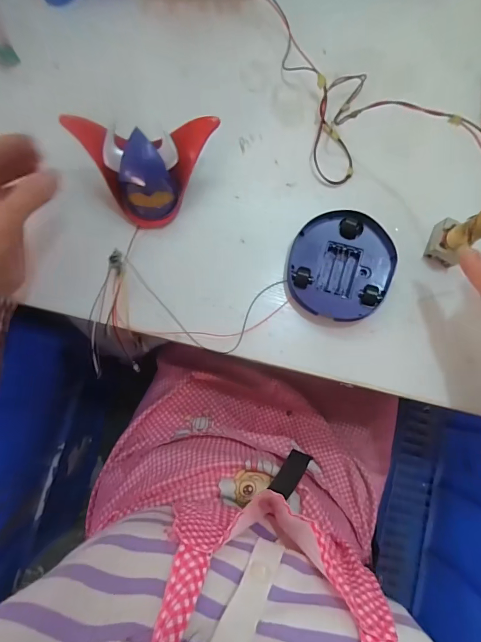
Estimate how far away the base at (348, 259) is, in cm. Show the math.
Edges: (286, 265), (396, 265)
Real size ≈ 11.4 cm
Size in the image = 396 − 286 = 110 px
Focal length ≈ 370 px
Depth = focal length × real size ÷ size in the image = 370 × 11.4 ÷ 110 = 38.3 cm
